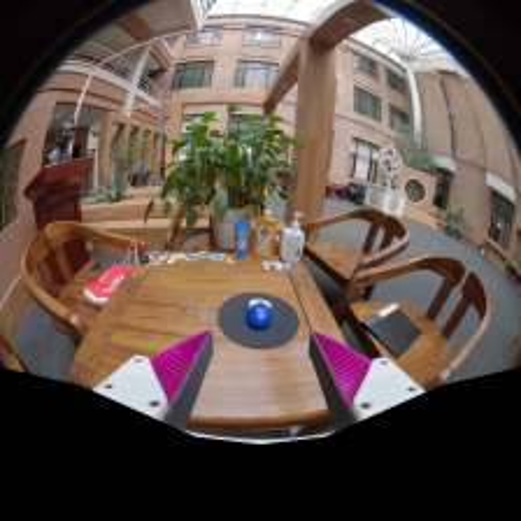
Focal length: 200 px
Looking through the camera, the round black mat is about 20.5 inches away.
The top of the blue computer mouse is 1.7 inches above the table.
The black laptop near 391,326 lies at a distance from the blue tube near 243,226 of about 29.5 inches.
